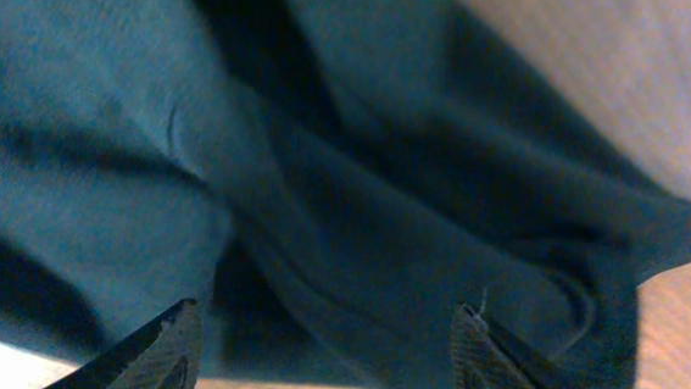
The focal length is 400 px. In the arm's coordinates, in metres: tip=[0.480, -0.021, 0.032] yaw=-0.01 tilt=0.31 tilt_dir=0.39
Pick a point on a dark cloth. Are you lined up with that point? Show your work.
Dark cloth: pixel (343, 189)
Where the gripper would land: (291, 255)
Offset right in the picture ≈ 0.017 m
Offset up in the picture ≈ 0.022 m
Picture right, in the arm's axes = (cos(yaw), sin(yaw)) = (cos(-0.01), sin(-0.01)) = (1.000, -0.010)
Picture up, in the arm's axes = (-sin(yaw), cos(yaw)) = (0.010, 1.000)
Move = offset right × picture right + offset up × picture up = 0.017 × (1.000, -0.010) + 0.022 × (0.010, 1.000) = (0.017, 0.022) m
Goal = tip + move = (0.480, -0.021) + (0.017, 0.022) = (0.497, 0.001) m
Distance to move = √(0.017² + 0.022²) = 0.028 m
Lined up (within 0.02 m)? 0.028 ≥ 0.02, so no
